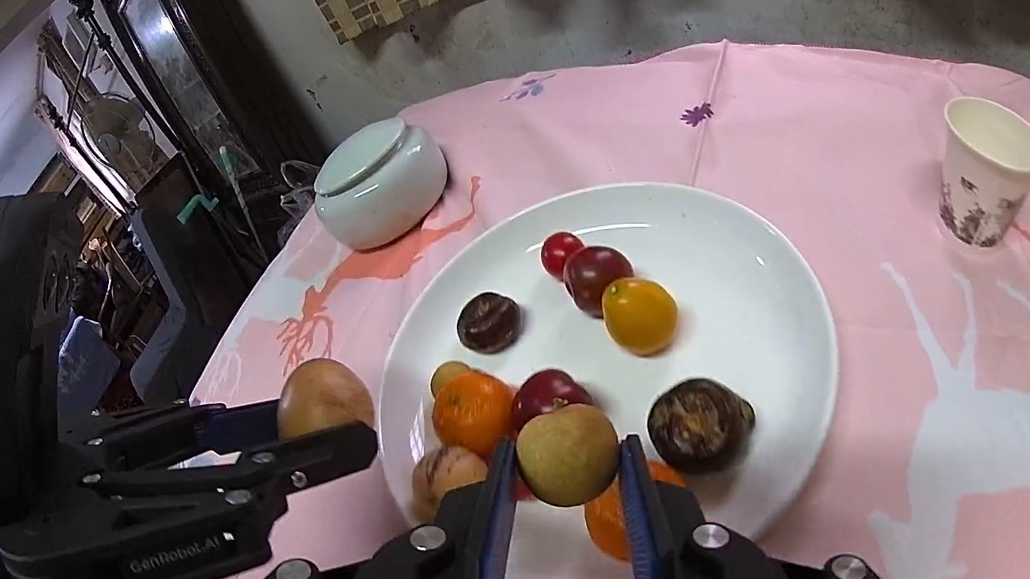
Suppose the image is cut down the middle and the two halves trade places. Would the part of the white oval plate seen at x=754, y=329 then sit in the right-hand half?
A. no
B. yes
A. no
Which border of the frame, right or left, lies furthest from the white oval plate seen at x=754, y=329?
A. right
B. left
B. left
